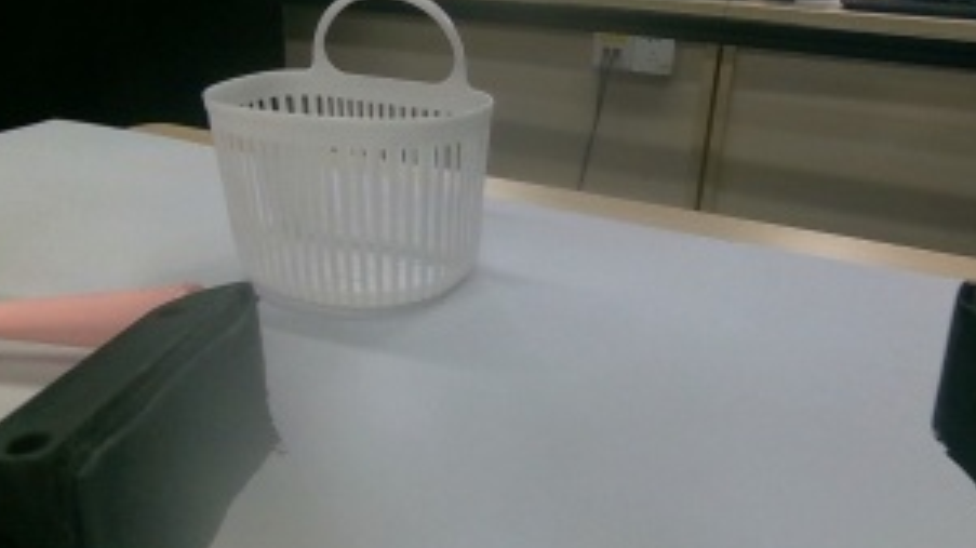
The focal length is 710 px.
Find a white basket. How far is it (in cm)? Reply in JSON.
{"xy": [348, 150], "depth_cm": 29.9}
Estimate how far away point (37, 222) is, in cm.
41.7
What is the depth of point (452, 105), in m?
0.363
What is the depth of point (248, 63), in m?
1.348
